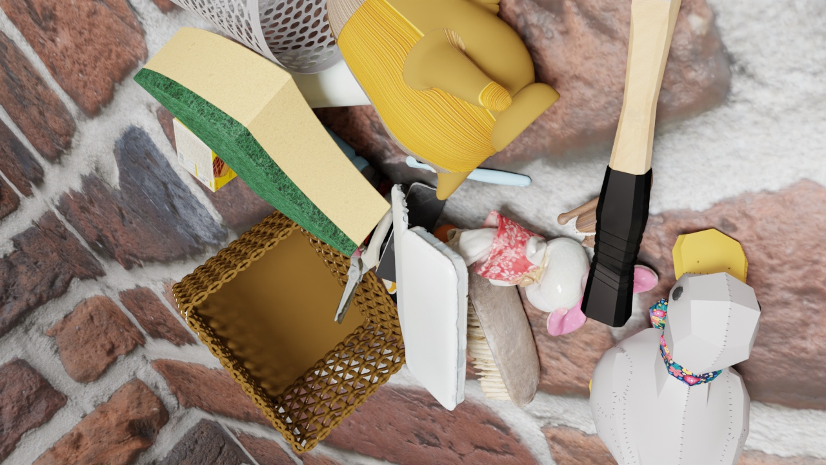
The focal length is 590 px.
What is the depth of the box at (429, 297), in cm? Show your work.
Edge pixels: (395, 185), (453, 409)
Physical span parallel to the image plane: about 25.7 cm
Apparent span = sqrt((453 - 395)^2 + (409 - 185)^2) = 231 px
Distance = focal length * physical span / apparent span = 590 * 25.7 / 231 = 65.6 cm
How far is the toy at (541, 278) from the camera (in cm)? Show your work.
Edge pixels: (469, 230), (641, 292)
Physical span parallel to the image plane: about 19.0 cm
Apparent span = sqrt((641 - 469)^2 + (292 - 230)^2) = 183 px
Distance = focal length * physical span / apparent span = 590 * 19.0 / 183 = 61.3 cm
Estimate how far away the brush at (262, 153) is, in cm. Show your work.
Edge pixels: (171, 38), (373, 228)
Physical span parallel to the image plane: about 29.9 cm
Apparent span = sqrt((373 - 171)^2 + (228 - 38)^2) = 277 px
Distance = focal length * physical span / apparent span = 590 * 29.9 / 277 = 63.7 cm
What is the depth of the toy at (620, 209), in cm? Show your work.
Edge pixels: (629, 173), (620, 250)
Physical span parallel to the image plane: about 7.1 cm
Apparent span = sqrt((629 - 620)^2 + (250 - 173)^2) = 78 px
Distance = focal length * physical span / apparent span = 590 * 7.1 / 78 = 53.7 cm
